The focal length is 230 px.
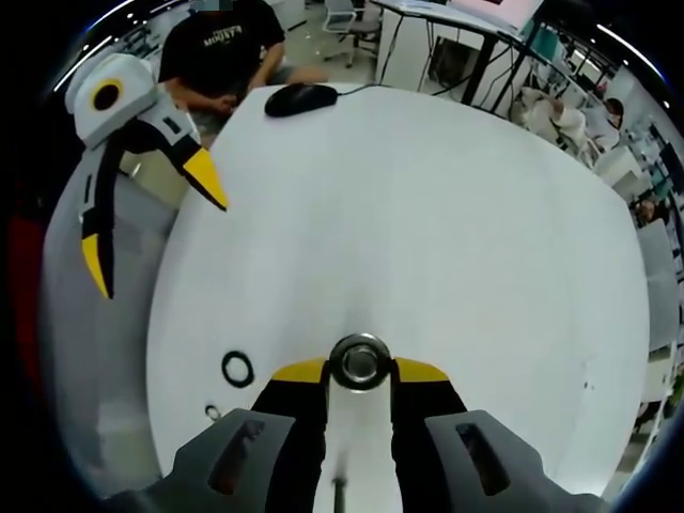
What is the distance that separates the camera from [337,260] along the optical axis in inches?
8.04

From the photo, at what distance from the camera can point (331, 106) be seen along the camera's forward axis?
282 mm

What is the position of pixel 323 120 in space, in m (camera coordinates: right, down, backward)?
(-0.037, -0.195, -0.269)

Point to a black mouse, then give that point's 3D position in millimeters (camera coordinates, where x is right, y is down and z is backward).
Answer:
(301, 98), at (-68, -229, -255)

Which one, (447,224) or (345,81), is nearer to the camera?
(447,224)

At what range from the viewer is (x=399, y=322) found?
0.614 feet

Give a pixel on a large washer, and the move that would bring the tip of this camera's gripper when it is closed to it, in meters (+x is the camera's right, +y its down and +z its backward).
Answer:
(360,362), offset (0.002, -0.004, 0.005)

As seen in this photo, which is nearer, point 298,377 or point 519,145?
point 298,377

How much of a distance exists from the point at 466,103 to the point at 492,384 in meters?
0.762

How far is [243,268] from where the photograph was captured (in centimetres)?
20.0

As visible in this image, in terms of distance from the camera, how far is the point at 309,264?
20.3 cm

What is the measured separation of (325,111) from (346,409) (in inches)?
14.24

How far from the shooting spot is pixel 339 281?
0.649 ft

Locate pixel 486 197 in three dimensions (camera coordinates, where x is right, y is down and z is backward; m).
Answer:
(0.167, -0.078, -0.234)

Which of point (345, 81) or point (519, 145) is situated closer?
point (519, 145)

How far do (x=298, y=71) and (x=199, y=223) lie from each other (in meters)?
0.855

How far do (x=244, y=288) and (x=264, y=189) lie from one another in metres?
0.110

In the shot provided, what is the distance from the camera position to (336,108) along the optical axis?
0.917 ft

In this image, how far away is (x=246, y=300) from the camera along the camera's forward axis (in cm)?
19.0
